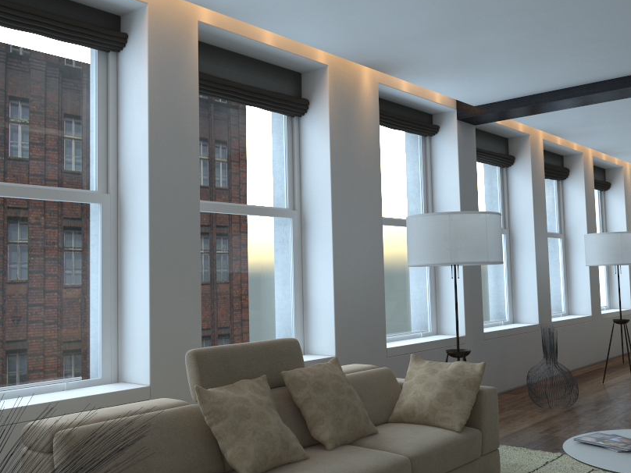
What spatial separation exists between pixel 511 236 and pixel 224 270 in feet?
15.7

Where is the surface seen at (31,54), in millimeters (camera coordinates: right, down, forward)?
(-1665, -1070, 4050)

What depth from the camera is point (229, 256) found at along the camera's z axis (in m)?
5.09

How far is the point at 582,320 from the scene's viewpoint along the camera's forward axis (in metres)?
9.52

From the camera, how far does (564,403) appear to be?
686cm

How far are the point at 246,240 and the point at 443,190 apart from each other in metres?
2.78

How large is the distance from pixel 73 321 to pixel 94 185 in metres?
0.85

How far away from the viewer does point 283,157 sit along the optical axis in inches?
223

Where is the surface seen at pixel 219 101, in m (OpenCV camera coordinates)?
(-0.71, -1.01, 5.16)

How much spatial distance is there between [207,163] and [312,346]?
5.58 ft

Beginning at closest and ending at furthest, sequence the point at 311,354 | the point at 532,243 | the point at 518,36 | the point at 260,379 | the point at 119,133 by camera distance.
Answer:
the point at 260,379
the point at 119,133
the point at 518,36
the point at 311,354
the point at 532,243

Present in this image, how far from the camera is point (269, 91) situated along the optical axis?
5.40 meters

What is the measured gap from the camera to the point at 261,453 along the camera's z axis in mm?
3196

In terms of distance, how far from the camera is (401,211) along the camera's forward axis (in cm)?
694

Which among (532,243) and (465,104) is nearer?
(465,104)

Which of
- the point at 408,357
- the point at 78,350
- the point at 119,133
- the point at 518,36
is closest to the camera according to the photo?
the point at 78,350

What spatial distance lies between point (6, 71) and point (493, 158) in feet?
18.9

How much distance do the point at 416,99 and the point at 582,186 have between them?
436cm

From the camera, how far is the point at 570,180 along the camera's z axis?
33.0ft

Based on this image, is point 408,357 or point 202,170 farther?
point 408,357

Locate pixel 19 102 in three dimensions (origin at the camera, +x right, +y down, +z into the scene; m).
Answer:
(-1.71, -0.77, 3.98)

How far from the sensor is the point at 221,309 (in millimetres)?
5001

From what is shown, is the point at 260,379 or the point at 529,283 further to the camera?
the point at 529,283
